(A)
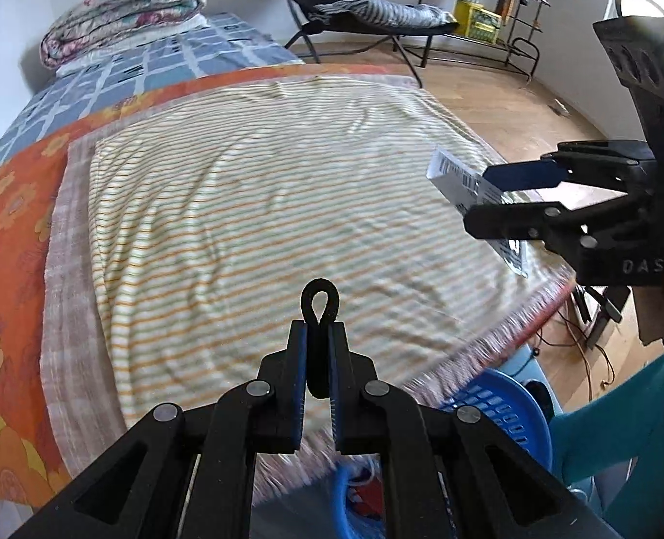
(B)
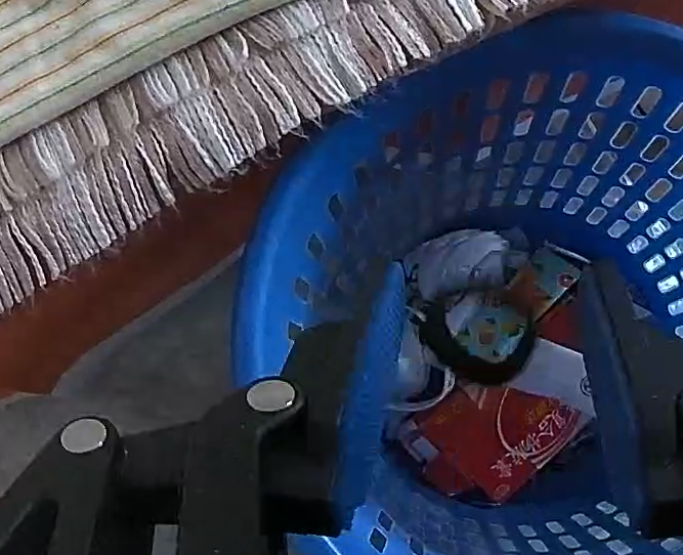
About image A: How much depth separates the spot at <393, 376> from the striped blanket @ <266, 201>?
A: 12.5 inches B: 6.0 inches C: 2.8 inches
C
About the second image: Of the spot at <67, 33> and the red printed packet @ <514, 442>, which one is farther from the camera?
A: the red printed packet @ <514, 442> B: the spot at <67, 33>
A
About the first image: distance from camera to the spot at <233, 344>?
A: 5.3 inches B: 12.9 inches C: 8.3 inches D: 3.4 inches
C
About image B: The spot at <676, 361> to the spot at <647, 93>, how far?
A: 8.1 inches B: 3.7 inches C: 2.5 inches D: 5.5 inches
A
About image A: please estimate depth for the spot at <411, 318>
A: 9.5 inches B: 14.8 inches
A
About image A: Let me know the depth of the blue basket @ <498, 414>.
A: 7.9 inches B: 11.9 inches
B
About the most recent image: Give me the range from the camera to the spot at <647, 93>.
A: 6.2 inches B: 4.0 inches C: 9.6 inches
C
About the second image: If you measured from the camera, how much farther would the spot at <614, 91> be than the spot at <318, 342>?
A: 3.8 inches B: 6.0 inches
B
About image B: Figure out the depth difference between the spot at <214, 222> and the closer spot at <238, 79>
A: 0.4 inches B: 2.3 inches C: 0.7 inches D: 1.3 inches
D
